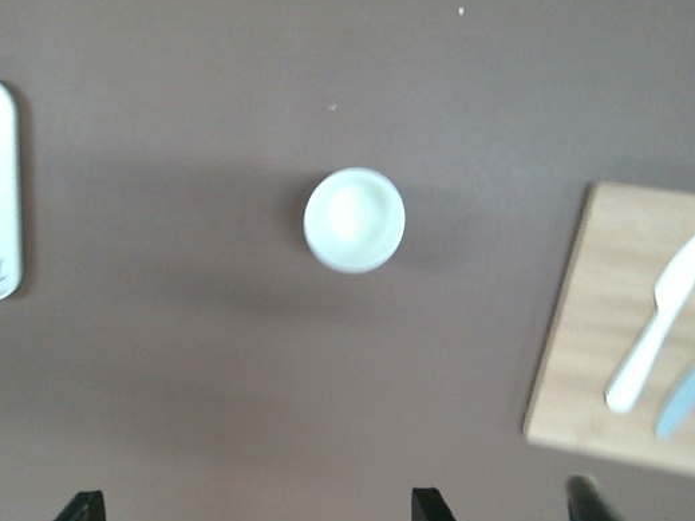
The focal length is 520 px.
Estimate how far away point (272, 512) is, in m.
0.56
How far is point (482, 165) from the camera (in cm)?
44.6
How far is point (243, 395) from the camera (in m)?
0.53
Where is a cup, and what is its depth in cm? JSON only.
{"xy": [355, 218], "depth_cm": 41.1}
